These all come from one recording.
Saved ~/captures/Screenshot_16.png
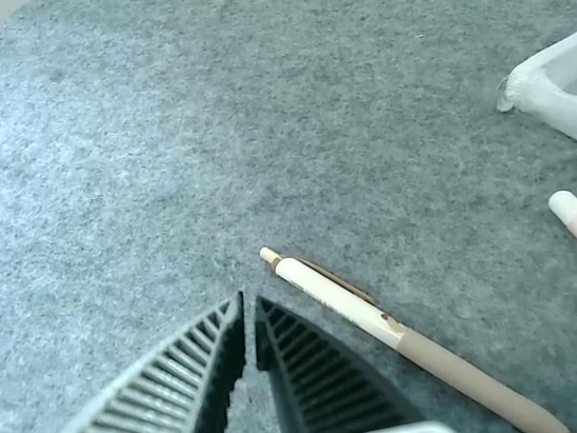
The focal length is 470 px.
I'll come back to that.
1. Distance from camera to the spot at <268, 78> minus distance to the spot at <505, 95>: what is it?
~41 mm
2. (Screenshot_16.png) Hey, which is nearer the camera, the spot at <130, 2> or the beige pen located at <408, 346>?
the beige pen located at <408, 346>
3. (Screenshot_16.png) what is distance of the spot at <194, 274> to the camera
~217 mm
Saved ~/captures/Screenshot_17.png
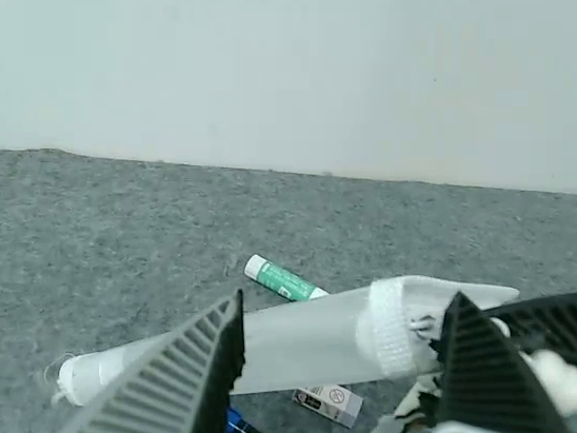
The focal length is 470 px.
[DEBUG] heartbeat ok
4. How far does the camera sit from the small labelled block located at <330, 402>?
~286 mm
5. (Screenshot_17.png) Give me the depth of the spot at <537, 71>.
~525 mm
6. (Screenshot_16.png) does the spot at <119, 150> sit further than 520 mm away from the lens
no
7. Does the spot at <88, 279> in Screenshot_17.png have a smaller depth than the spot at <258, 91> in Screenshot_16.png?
no
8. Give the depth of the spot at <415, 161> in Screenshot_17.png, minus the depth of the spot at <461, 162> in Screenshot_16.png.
360 mm
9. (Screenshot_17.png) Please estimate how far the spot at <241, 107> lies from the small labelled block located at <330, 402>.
~328 mm
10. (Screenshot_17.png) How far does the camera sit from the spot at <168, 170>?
~437 mm
